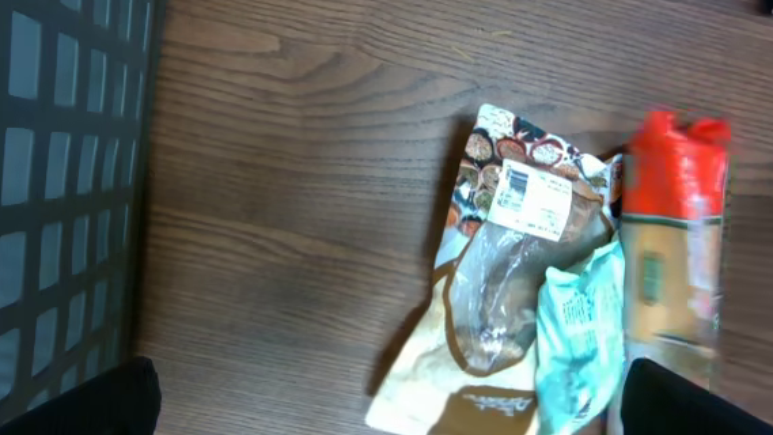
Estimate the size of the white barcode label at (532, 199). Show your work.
Actual size ≈ 3.9 cm
Edges: (523, 232), (540, 172)
Apparent size = √((540 − 523)² + (232 − 172)²) = 62 px
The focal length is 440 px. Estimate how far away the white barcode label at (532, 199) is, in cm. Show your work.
Depth = focal length × actual size ÷ apparent size = 440 × 3.9 ÷ 62 = 27.7 cm
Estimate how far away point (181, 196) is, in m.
0.29
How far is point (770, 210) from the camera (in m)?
0.31
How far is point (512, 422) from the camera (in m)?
0.30
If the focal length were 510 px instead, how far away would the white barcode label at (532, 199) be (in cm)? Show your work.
Depth = focal length × actual size ÷ apparent size = 510 × 3.9 ÷ 62 = 32.1 cm
